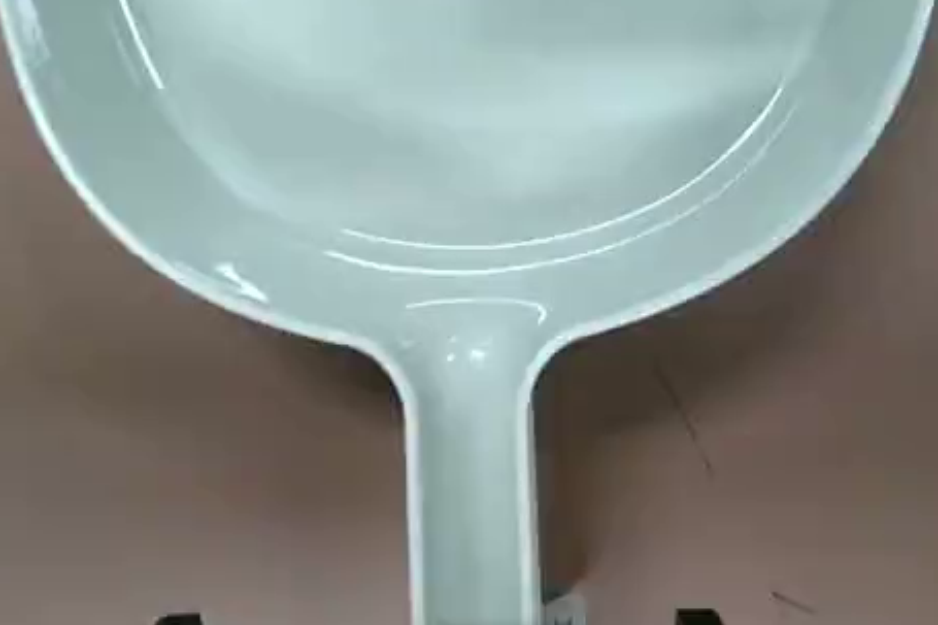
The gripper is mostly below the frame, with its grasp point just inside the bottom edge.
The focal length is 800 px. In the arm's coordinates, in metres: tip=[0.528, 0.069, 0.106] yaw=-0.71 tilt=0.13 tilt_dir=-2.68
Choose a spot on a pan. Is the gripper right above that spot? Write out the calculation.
Pan: at (444, 108)
Going straight down, the gripper lands at: (461, 545)
Error right in the picture ~ -0.009 m
Error up in the picture ~ 0.100 m
Picture right, in the arm's axes = (cos(yaw), sin(yaw)) = (cos(-0.71), sin(-0.71)) = (0.758, -0.652)
Picture up, in the arm's axes = (-sin(yaw), cos(yaw)) = (0.652, 0.758)
Move = error right * picture right + error up * picture up = -0.009 * (0.758, -0.652) + 0.100 * (0.652, 0.758) = (0.058, 0.082) m
Goal = tip + move = (0.528, 0.069) + (0.058, 0.082) = (0.586, 0.151) m
Length of the move = sqrt(0.058**2 + 0.082**2) = 0.100 m
Lined up (within 0.02 m)? 0.100 >= 0.02, so no
